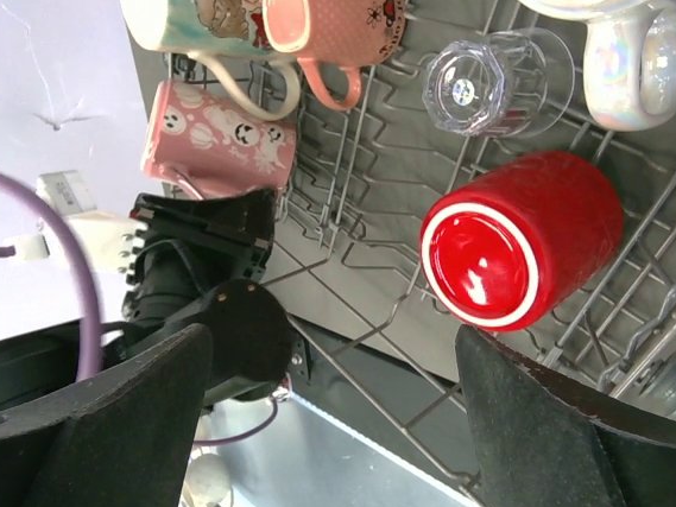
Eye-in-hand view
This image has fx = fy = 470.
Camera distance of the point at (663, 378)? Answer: 28.6 centimeters
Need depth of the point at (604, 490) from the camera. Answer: 6.4 centimeters
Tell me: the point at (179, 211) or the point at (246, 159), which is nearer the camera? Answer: The point at (179, 211)
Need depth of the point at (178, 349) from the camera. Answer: 11.7 centimeters
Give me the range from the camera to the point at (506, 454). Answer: 10.1 centimeters
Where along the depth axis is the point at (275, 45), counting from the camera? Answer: 31.6 centimeters
